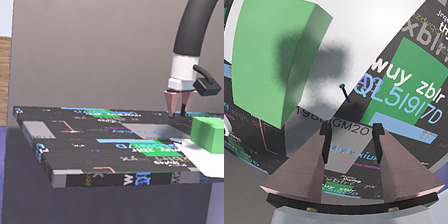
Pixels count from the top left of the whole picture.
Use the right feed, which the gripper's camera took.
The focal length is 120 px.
How far away from the viewer does the spot at pixel (431, 118) sit? Reply in plain English.
Its depth is about 160 millimetres.
How far is the spot at pixel (245, 92) from where the picture was taken? Reply in plain English.
Its depth is about 105 millimetres.
How far into the scene is the bolt at (344, 93), counting from the camera? Reply in plain English.
About 156 millimetres.
What is the distance between the camera and the box at (275, 54)? Reply in plain English.
80 millimetres.
How far away does the spot at pixel (385, 23) sit from the point where this was shot? Reply in plain English.
Looks like 103 millimetres.
